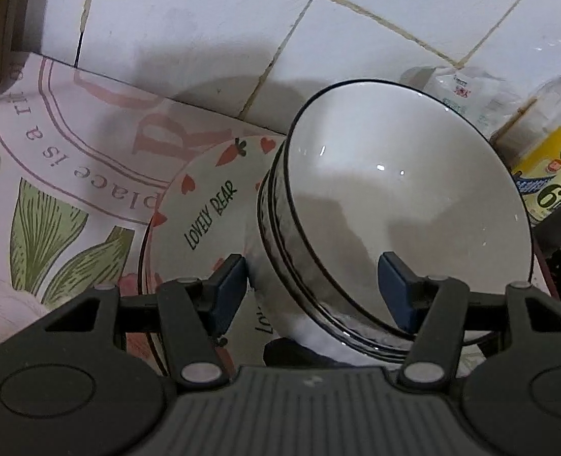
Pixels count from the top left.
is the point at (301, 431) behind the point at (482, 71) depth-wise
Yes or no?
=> No
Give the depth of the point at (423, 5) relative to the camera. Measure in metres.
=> 0.237 meters
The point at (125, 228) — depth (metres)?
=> 0.214 meters
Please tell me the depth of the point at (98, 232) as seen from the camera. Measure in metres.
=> 0.203 meters
